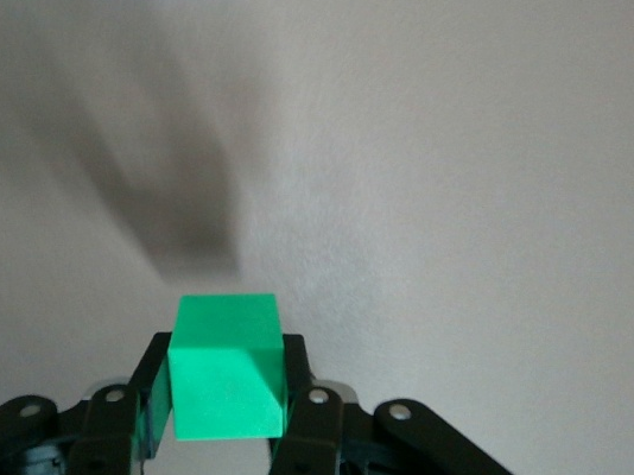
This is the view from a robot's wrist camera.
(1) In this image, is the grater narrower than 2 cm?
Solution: This photo doesn't show any grater.
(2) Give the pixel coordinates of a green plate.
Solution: I don't see the green plate anywhere in the frame.
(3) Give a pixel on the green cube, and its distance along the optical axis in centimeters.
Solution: (227, 367), 13.8 cm
